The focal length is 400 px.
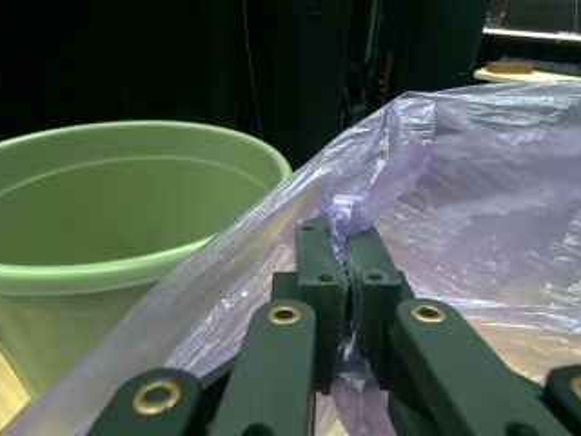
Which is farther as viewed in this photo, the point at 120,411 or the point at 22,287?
the point at 22,287

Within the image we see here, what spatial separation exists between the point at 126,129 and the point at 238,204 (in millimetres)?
119

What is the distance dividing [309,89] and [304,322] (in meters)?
1.695

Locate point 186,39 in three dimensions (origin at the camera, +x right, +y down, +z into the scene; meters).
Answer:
(-0.396, -0.681, 1.504)

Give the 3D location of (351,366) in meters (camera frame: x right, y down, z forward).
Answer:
(0.013, 0.031, 0.082)

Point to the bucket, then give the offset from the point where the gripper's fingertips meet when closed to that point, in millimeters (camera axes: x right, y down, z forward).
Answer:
[86,226], offset (-180, 0, 218)

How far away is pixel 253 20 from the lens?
1.509 meters

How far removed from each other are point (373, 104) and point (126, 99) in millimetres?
1230

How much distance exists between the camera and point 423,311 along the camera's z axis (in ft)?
0.226

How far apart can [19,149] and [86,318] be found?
0.578ft

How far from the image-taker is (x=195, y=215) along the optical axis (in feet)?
1.089

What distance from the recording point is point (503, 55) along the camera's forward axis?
159.1 centimetres

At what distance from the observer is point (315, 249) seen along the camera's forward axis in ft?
0.295

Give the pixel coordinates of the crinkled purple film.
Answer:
(496,209)

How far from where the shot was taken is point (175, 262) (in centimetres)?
17.4

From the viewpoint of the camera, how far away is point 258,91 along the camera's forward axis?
1.652 m

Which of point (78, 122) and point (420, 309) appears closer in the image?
point (420, 309)

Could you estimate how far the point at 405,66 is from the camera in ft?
6.186

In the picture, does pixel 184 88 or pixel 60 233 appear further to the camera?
pixel 184 88
